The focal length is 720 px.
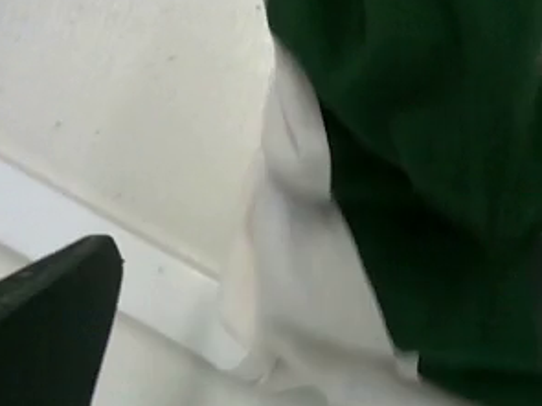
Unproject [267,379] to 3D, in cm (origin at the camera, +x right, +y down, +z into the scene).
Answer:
(-0.1, 7.4, 30.5)

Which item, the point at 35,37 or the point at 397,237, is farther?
the point at 35,37

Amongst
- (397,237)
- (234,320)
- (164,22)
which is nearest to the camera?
(397,237)

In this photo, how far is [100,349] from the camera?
5.83 inches

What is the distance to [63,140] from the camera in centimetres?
31.7

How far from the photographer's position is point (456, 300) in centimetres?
22.2

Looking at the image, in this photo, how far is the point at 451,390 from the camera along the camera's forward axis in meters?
0.241

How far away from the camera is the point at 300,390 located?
304 mm

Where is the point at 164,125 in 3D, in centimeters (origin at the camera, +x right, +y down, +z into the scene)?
(-4.5, -3.3, 31.2)

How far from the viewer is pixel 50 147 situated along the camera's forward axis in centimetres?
31.7

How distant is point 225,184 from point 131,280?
0.179 ft

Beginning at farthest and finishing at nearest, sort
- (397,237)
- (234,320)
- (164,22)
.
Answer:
(164,22) > (234,320) > (397,237)

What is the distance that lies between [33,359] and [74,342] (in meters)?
0.017

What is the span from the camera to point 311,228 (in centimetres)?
22.2

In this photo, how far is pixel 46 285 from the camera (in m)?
0.122

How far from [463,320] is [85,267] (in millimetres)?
129

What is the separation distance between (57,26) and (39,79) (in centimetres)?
2.4

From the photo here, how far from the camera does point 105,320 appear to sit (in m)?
0.151

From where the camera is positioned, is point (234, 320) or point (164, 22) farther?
point (164, 22)

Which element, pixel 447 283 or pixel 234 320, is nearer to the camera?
pixel 447 283

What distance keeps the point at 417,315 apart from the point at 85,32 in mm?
190

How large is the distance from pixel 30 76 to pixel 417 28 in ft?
0.698

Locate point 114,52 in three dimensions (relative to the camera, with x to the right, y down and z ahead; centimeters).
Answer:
(-6.6, -6.5, 31.4)
